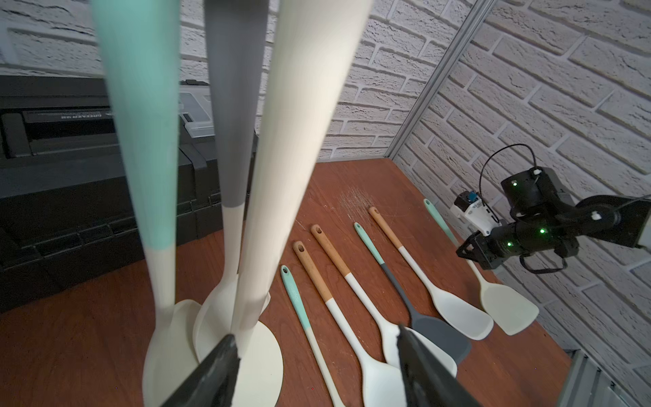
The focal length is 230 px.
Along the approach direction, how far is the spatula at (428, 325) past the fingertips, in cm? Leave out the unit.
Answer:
24.0
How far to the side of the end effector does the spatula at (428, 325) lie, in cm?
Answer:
21.2 right
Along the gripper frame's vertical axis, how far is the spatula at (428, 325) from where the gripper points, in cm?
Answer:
30.2 down
